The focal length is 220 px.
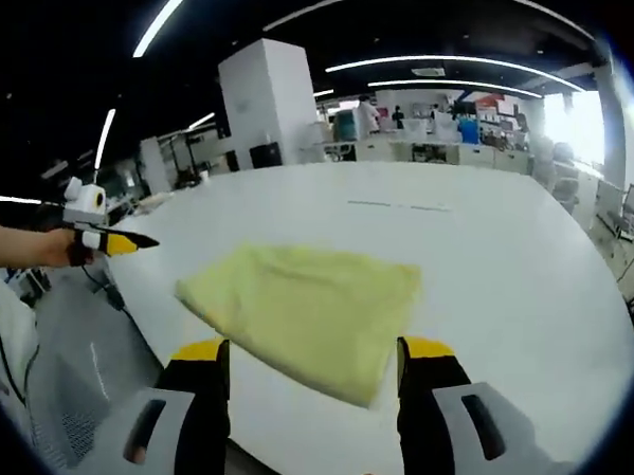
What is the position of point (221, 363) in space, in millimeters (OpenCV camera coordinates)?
(-41, 54, 79)

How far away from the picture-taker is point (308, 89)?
3.04 meters

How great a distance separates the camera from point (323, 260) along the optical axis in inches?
14.56

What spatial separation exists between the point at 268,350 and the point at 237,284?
15.4cm

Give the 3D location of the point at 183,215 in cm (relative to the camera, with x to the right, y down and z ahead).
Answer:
(-57.3, -10.0, 84.1)

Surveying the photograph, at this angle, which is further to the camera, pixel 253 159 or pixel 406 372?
pixel 253 159

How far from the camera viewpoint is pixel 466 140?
1.83 meters

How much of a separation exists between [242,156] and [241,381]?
360.0cm

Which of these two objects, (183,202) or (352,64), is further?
(352,64)

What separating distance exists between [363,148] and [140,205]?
87.41 inches

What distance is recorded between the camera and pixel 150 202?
1.18 metres

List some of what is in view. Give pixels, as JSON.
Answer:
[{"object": "white table", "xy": [507, 265]}]

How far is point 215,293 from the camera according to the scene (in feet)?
1.09

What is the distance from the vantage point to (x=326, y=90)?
6200 millimetres

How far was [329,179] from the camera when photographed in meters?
0.89

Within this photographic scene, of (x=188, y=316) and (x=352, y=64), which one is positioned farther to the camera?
(x=352, y=64)

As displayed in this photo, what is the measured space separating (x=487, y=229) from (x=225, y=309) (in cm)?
51.4

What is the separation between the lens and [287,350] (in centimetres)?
22.6
